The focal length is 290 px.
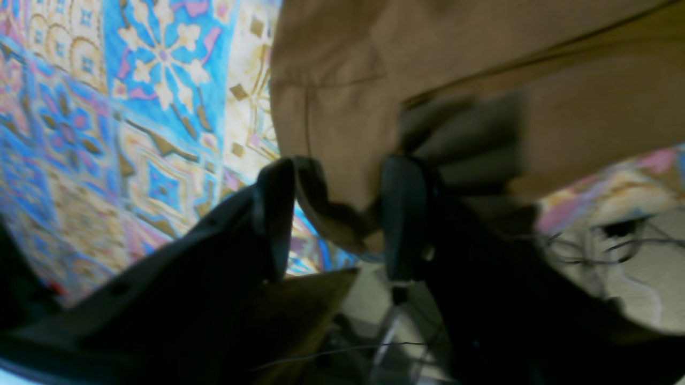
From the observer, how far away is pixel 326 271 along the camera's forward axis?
18.6cm

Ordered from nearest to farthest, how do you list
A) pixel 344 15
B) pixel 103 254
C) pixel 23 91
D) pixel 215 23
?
pixel 344 15 < pixel 215 23 < pixel 23 91 < pixel 103 254

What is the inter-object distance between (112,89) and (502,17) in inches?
8.79

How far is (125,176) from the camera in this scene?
216mm

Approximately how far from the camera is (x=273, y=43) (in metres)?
0.120

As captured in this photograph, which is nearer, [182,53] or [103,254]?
[182,53]

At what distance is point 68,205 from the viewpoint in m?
0.260

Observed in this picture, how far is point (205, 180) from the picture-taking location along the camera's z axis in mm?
191

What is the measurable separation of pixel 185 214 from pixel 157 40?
0.113 m

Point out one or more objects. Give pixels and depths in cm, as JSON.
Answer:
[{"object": "table", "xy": [134, 134], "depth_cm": 19.6}]

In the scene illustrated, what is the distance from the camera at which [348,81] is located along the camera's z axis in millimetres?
118

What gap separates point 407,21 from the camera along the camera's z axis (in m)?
0.106

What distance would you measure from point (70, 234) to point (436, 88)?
357 mm

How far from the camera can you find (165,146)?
191mm

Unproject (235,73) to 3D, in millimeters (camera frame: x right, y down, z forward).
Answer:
(-59, -64, 152)

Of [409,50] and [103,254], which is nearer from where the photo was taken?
[409,50]

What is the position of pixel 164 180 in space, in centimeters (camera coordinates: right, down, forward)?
(-13.0, -1.1, 20.4)

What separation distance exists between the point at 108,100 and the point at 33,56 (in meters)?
0.072
